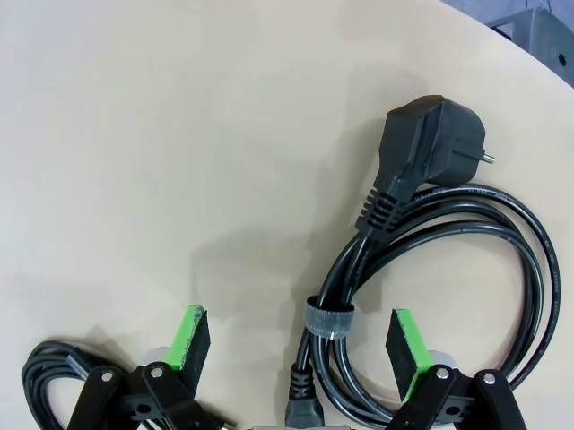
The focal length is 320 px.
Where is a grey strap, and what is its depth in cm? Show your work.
Pixel: (332, 324)
Edges: (304, 313), (351, 325)
Size in pixels = √((351 − 304)² + (325 − 313)²) = 49 px
Physical size ≈ 2.2 cm
Distance from the camera = focal length × physical size / size in pixels = 320 × 2.2 / 49 = 14.4 cm
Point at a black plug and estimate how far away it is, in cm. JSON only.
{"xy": [433, 136], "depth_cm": 11.1}
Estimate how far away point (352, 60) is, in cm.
13.6
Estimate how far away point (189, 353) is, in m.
0.103
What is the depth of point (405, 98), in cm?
13.9
